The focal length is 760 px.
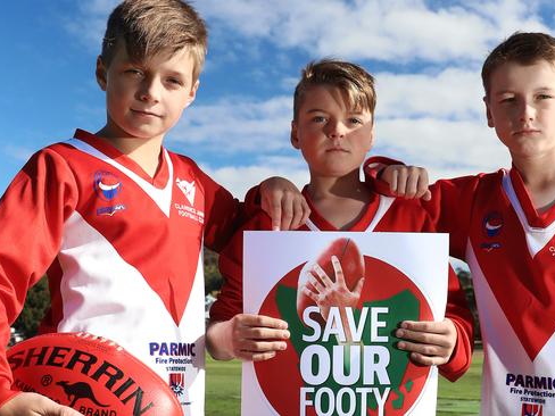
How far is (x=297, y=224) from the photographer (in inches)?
123

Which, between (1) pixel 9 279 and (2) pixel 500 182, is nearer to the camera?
(1) pixel 9 279

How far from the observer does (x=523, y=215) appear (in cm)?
331

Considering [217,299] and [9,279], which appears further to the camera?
[217,299]

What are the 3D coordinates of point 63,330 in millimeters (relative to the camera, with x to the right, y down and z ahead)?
(-815, 465, 2928)

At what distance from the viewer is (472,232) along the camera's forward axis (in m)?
3.39

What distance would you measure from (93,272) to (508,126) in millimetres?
1831

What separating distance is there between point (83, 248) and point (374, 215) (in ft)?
3.89

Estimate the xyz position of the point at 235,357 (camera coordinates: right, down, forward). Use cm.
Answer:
(-16, 58, 295)

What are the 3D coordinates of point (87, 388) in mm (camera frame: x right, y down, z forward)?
(-628, 596, 2539)

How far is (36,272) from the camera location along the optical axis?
279 centimetres

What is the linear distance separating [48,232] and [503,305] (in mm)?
1891

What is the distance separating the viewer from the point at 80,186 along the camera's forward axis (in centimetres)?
297

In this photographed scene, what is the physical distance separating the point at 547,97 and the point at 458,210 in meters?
0.63

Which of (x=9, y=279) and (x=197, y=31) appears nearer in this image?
(x=9, y=279)

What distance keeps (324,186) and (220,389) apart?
9950mm

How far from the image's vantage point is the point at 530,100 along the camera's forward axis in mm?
3258

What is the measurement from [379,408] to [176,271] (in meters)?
0.95

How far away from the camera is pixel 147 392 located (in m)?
2.60

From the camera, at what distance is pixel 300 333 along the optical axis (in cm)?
296

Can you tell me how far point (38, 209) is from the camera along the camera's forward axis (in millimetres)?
2808
